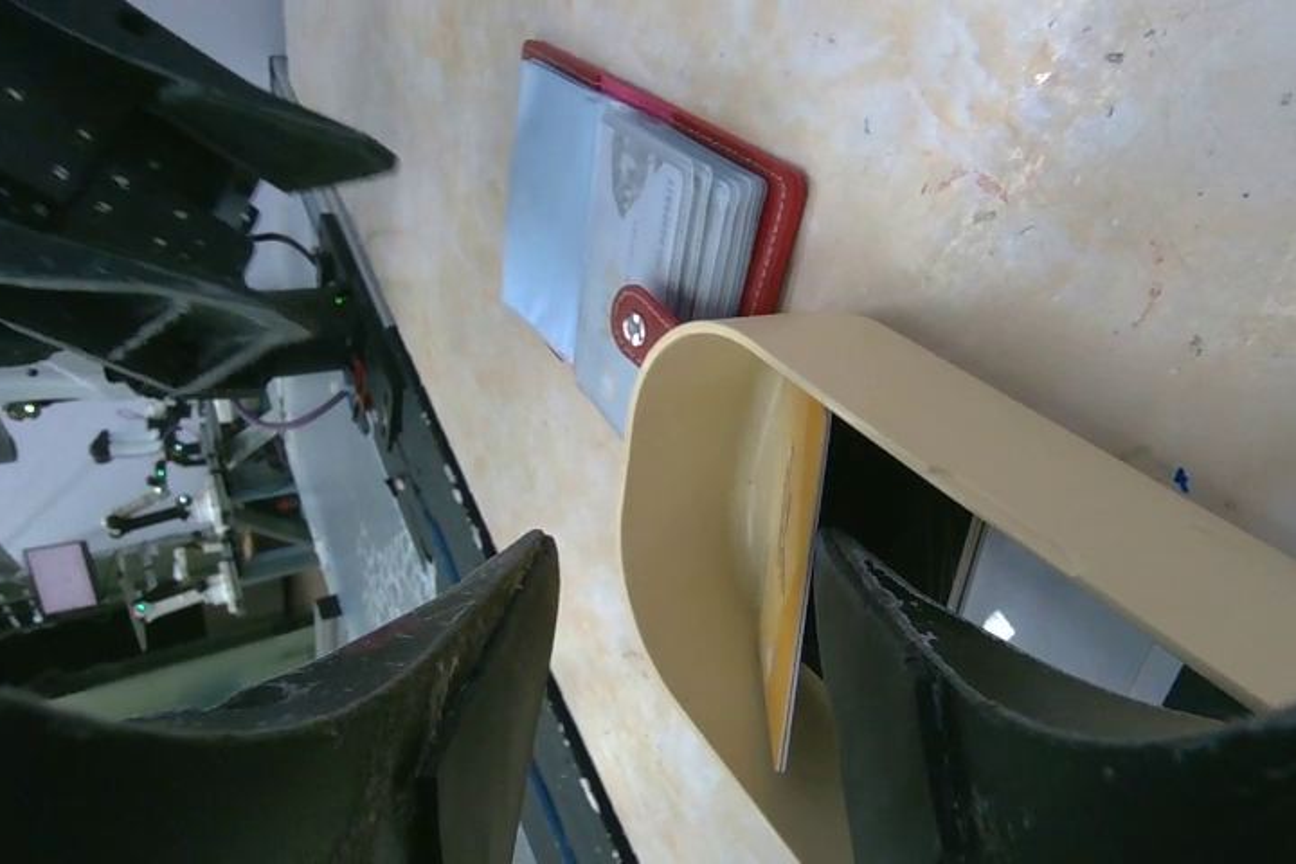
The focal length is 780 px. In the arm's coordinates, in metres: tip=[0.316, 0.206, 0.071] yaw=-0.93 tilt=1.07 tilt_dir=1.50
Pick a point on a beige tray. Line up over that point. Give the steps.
Beige tray: pixel (1286, 639)
Where the gripper would land: (853, 498)
Gap right in the image ≈ 0.089 m
Gap up in the image ≈ 0.012 m, after correcting for the viewing angle (in raw pixels, the point is below the landing spot)
Image right, in the arm's axes = (cos(yaw), sin(yaw)) = (cos(-0.93), sin(-0.93)) = (0.598, -0.802)
Image up, in the arm's axes = (-sin(yaw), cos(yaw)) = (0.802, 0.598)
Move = gap right · image right + gap up · image up = 0.089 · (0.598, -0.802) + 0.012 · (0.802, 0.598) = (0.063, -0.064) m
New position = tip + move = (0.316, 0.206) + (0.063, -0.064) = (0.379, 0.142) m
Length of the move = √(0.063² + (-0.064)²) = 0.090 m
Lined up already (within 0.02 m)? 0.090 ≥ 0.02, so no
